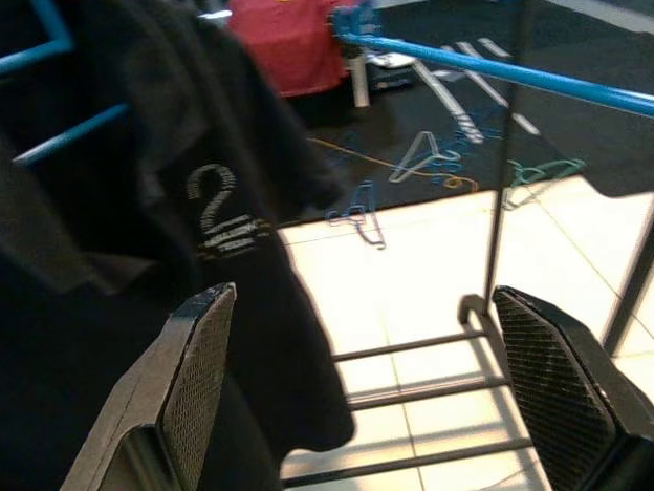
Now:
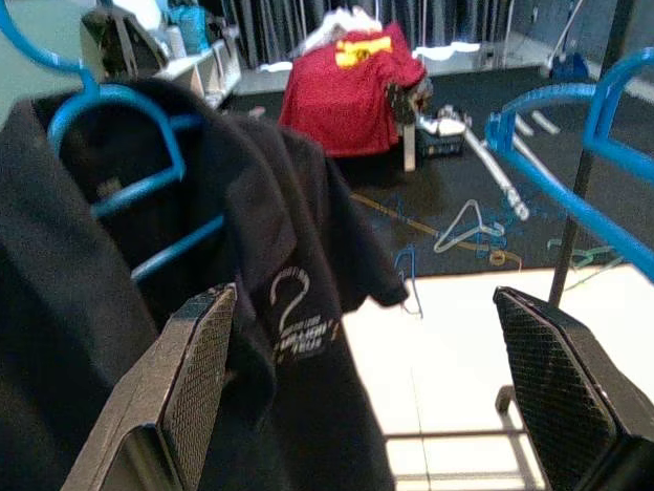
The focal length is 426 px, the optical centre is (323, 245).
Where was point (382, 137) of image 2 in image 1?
[330, 73]
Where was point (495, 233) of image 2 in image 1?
[449, 159]
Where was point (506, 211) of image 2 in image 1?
[460, 137]
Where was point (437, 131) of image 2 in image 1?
[387, 64]
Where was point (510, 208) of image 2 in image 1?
[463, 134]
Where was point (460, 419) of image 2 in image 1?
[425, 334]
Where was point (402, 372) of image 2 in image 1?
[368, 299]
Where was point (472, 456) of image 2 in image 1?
[438, 365]
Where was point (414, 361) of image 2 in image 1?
[379, 287]
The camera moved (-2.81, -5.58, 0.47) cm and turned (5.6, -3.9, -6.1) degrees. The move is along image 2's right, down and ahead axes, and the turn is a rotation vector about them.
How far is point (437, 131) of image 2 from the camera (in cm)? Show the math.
In image 1: (387, 64)
Lens distortion: small
Without the rotation = (387, 64) rotated by (-5.6, 3.9, 6.1) degrees = (431, 118)
Parallax in y = 118 - 131 = -13 px
Pixels from centre = 118 - 245 = -127 px
Depth = (focal length * move down - pixels from centre * move ahead) / parallax = (426 * (-5.58) - (-127) * 0.47) / (-13) = (-2377.08 - (-59.69)) / (-13) = -2317.39 / (-13) = 178.3 cm
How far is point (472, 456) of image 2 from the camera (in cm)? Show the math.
In image 1: (438, 365)
Lens distortion: small
Without the rotation = (438, 365) rotated by (-5.6, 3.9, 6.1) degrees = (458, 428)
Parallax in y = 428 - 456 = -28 px
Pixels from centre = 428 - 245 = 183 px
Depth = (focal length * move down - pixels from centre * move ahead) / parallax = (426 * (-5.58) - 183 * 0.47) / (-28) = (-2377.08 - 86.01) / (-28) = -2463.09 / (-28) = 88.0 cm
